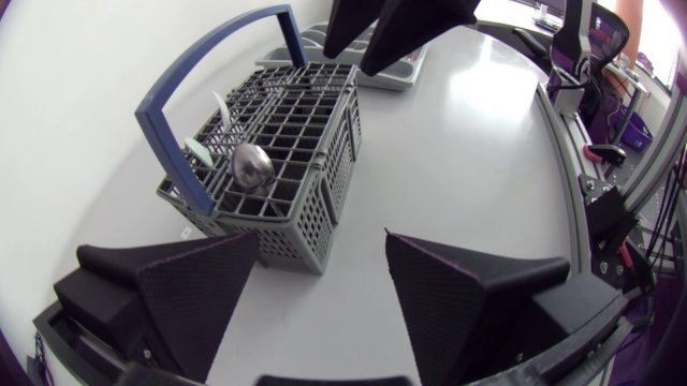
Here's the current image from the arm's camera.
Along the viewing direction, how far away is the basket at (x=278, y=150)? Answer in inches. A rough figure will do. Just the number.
7
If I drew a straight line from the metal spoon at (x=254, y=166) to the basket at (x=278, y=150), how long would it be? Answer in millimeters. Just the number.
42
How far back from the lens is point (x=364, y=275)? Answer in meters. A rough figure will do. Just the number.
0.23
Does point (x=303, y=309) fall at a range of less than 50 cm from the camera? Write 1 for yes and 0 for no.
1
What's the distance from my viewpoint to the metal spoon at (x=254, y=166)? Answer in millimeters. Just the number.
149
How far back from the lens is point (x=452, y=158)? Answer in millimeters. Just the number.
310
